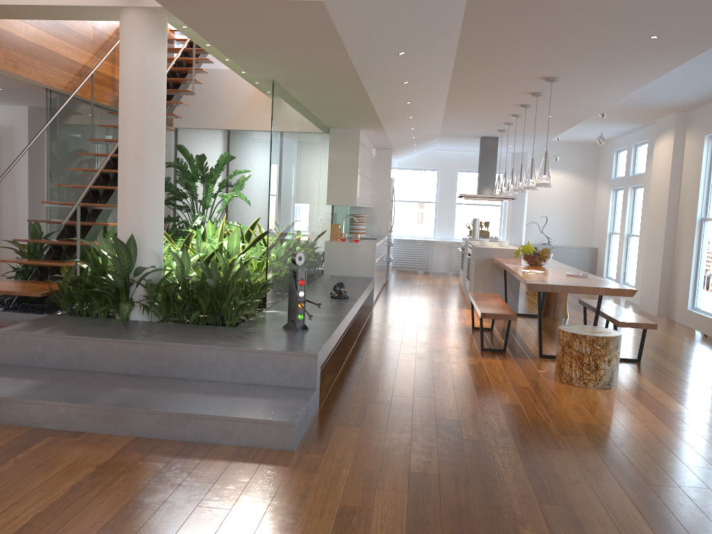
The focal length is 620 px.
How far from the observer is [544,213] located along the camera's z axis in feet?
39.8

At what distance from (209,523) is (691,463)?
8.18 ft

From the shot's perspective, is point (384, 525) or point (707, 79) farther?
point (707, 79)

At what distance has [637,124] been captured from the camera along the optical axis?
364 inches

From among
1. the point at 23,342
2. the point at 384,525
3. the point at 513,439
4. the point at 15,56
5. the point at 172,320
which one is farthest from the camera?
the point at 15,56

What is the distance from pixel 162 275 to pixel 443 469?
2546 mm

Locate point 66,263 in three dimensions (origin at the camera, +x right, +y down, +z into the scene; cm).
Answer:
(-238, -3, 507)

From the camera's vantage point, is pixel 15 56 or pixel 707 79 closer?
pixel 15 56

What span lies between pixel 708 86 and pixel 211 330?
224 inches

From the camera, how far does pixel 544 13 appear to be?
386 centimetres

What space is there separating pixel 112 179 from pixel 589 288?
4.57 metres

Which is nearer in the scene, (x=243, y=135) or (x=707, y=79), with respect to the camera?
(x=707, y=79)

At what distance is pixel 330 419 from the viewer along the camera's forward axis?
3.66 m

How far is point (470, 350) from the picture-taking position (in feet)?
18.7

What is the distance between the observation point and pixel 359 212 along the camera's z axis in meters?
10.5

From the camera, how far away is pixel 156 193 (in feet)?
14.7

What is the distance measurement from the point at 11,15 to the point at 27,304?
87.3 inches

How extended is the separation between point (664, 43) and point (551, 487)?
3270 mm

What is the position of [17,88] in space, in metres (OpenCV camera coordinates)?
(-3.59, -1.89, 6.54)

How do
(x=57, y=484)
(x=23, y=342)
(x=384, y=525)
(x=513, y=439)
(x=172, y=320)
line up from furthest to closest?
(x=172, y=320)
(x=23, y=342)
(x=513, y=439)
(x=57, y=484)
(x=384, y=525)

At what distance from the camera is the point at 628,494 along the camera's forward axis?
2.85 m

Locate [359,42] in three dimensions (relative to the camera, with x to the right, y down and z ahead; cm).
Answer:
(2, -142, 389)

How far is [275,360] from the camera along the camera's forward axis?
12.3ft
